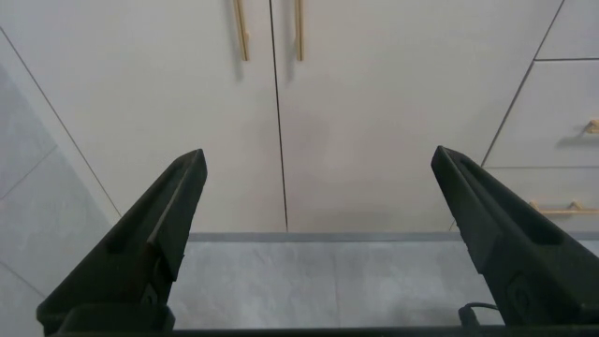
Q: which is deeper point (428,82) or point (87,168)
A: Point (87,168).
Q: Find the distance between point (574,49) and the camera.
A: 0.427 meters.
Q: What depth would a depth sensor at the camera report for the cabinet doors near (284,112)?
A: 0.502 meters.
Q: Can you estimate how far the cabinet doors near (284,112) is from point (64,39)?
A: 0.333 meters.
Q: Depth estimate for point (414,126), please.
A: 0.519 meters.
